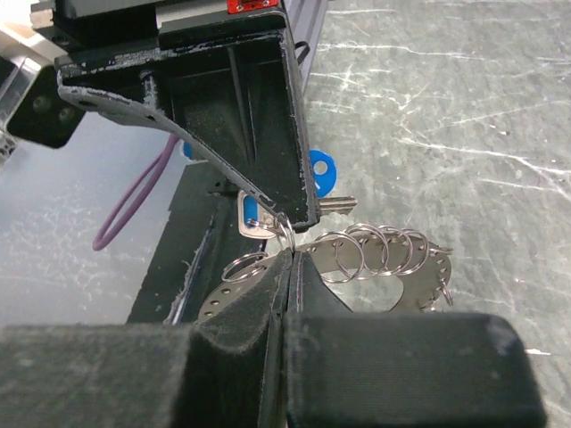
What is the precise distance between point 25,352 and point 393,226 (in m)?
0.310

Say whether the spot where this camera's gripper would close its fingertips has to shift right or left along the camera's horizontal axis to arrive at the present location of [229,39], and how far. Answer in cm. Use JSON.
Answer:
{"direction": "left", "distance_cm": 2.7}

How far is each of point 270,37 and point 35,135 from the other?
13.7cm

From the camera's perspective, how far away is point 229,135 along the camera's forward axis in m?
0.170

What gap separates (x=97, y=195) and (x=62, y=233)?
6.0 cm

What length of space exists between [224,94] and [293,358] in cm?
15.5

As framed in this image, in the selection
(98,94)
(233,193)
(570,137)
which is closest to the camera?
(98,94)

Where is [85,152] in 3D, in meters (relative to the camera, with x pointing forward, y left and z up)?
(0.572, 0.286, 0.088)

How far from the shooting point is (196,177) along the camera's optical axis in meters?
0.444

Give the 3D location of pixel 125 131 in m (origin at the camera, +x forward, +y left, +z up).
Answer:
(0.564, 0.227, 0.118)

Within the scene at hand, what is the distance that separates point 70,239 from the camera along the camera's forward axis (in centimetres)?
47.0

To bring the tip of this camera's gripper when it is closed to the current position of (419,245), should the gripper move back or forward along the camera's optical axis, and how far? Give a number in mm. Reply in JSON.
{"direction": "forward", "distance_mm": 39}

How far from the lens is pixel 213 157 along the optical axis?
0.168 meters

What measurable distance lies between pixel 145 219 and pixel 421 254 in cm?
33.2

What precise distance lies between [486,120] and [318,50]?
0.836 ft

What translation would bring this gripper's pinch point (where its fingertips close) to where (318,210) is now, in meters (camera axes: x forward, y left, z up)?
(0.018, -0.010, 0.019)

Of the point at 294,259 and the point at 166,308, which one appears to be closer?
the point at 294,259

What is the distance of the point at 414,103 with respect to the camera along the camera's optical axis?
394 millimetres

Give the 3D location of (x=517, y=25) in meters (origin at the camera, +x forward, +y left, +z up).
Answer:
(0.402, -0.254, 0.207)

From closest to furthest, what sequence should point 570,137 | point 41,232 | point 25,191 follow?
point 570,137, point 41,232, point 25,191

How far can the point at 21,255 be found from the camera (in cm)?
48.6

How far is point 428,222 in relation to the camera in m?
0.312

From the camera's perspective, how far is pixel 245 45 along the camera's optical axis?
6.19 inches

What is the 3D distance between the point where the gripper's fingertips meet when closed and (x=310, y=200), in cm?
2.9

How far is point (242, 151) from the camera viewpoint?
0.169 meters

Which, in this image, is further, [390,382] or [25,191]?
[25,191]

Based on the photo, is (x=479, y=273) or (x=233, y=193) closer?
(x=479, y=273)
